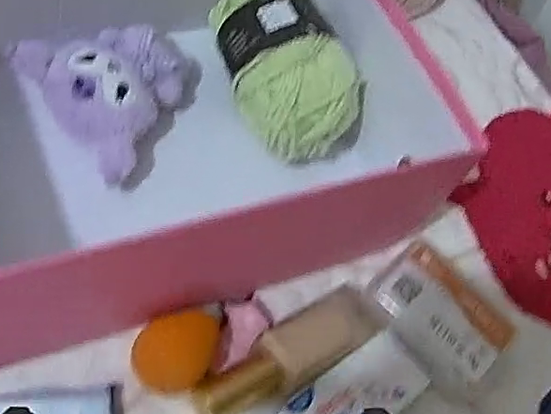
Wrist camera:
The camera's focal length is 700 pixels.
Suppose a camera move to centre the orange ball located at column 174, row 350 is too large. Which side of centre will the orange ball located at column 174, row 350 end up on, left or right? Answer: Right
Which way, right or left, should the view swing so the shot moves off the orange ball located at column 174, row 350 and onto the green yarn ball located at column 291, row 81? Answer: Right
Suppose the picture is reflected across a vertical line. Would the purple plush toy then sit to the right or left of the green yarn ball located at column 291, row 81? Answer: Right
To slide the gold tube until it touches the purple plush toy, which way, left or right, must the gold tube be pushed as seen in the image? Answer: Left
